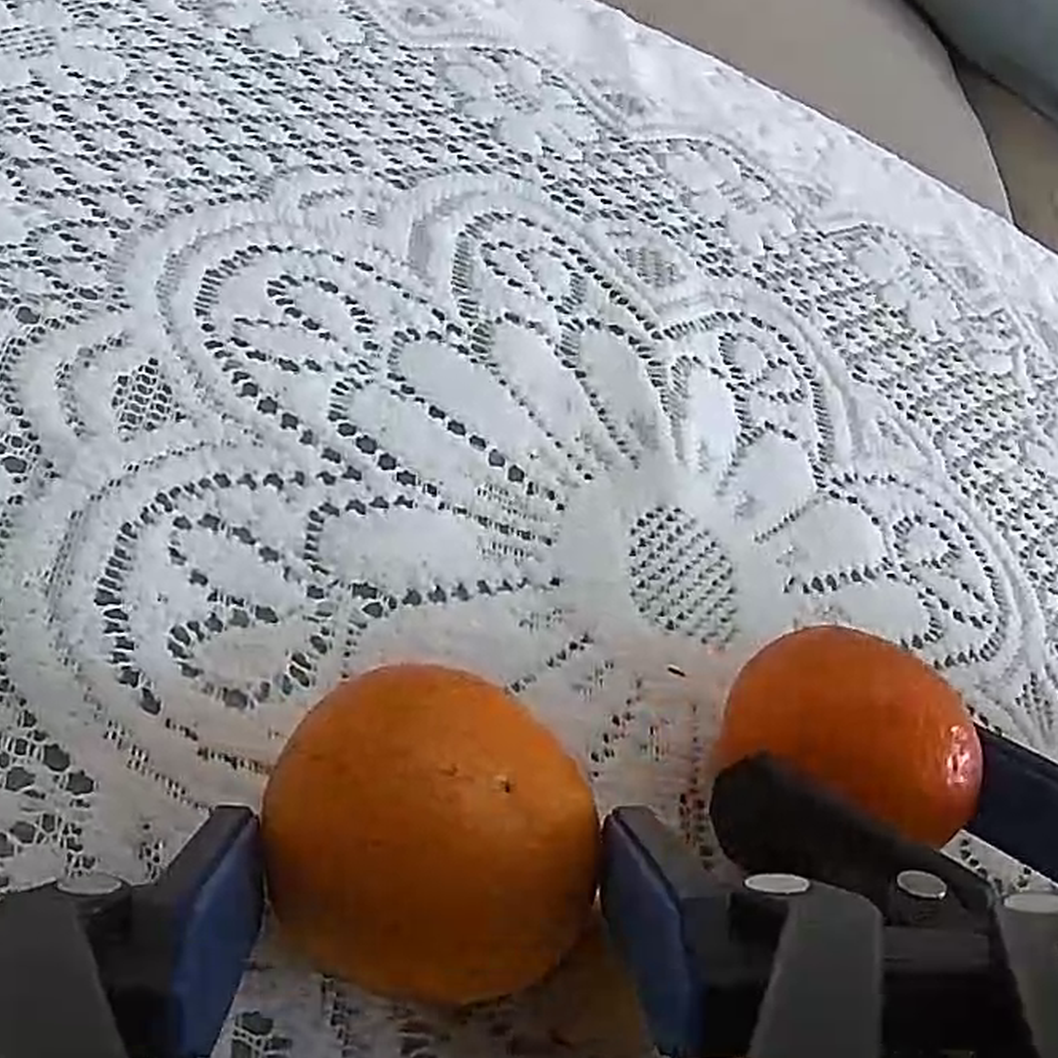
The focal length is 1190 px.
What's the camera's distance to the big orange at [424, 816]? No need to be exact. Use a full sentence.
The big orange at [424, 816] appears at a camera distance of 5 in.

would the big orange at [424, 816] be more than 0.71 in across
Yes.

